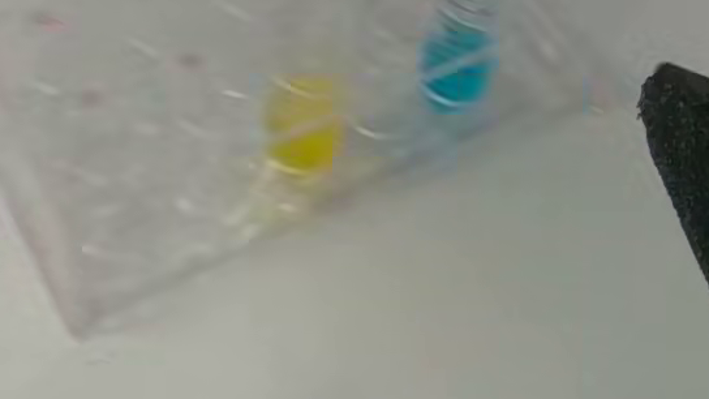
| additional distance the point at (395,14) beyond the rack at (119,202) (centimeters) | 8.7 |
| depth at the yellow tube at (304,125) (centimeters) | 35.3 |
| direct distance the rack at (119,202)–the point at (77,179) (centimeters) | 1.9 |
| estimated depth of the point at (392,176) (centimeters) | 35.7 |
| the point at (5,264) / the yellow tube at (304,125) distance (centimeters) | 13.2 |
| depth at the point at (5,264) (centimeters) | 29.4 |
| depth to the point at (402,200) (centimeters) | 35.3 |
